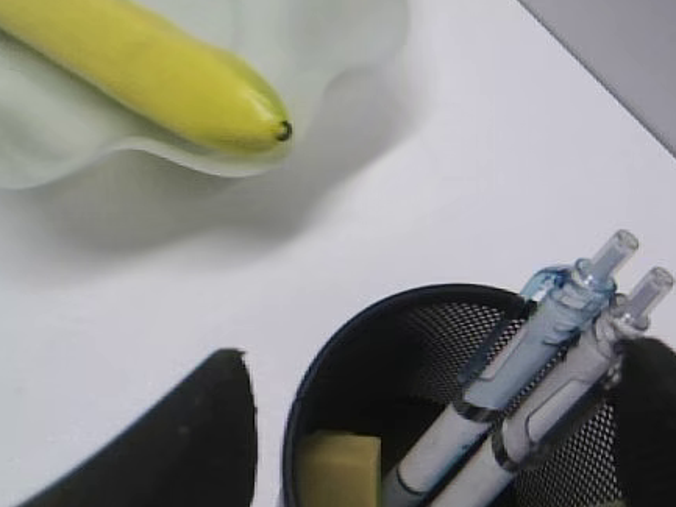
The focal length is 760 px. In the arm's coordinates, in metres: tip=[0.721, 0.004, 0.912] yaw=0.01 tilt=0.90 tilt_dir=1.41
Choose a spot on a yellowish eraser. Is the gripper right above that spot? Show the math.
Yellowish eraser: at (339, 493)
Spot straight below the gripper: (371, 480)
Offset right in the image ≈ -0.008 m
Offset up in the image ≈ -0.002 m
Image right, in the arm's axes = (cos(yaw), sin(yaw)) = (cos(0.01), sin(0.01)) = (1.000, 0.010)
Image up, in the arm's axes = (-sin(yaw), cos(yaw)) = (-0.010, 1.000)
Move = offset right · image right + offset up · image up = -0.008 · (1.000, 0.010) + (-0.002) · (-0.010, 1.000) = (-0.008, -0.002) m
New position = tip + move = (0.721, 0.004) + (-0.008, -0.002) = (0.713, 0.002) m
Distance to move = √((-0.008)² + (-0.002)²) = 0.008 m
Lined up (within 0.02 m)? 0.008 < 0.02, so yes
